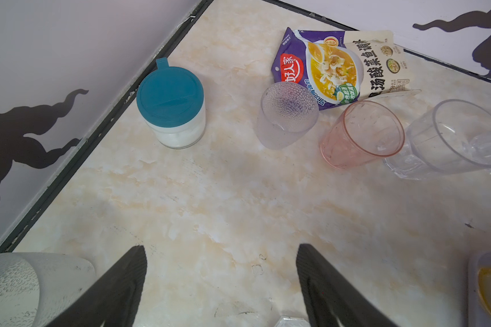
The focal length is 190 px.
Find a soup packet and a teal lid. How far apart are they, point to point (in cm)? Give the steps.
Soup packet: at (349, 66), depth ≈ 34.6 cm
Teal lid: at (169, 96), depth ≈ 24.0 cm
Difference across the image ≈ 30.5 cm
Depth difference = 34.6 - 24.0 = 10.6 cm
Straight-line distance = √(difference across the image² + depth difference²) = √(30.5² + 10.6²) = 32.3 cm
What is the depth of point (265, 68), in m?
0.37
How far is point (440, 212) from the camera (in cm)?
27.5
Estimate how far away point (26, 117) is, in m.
0.26
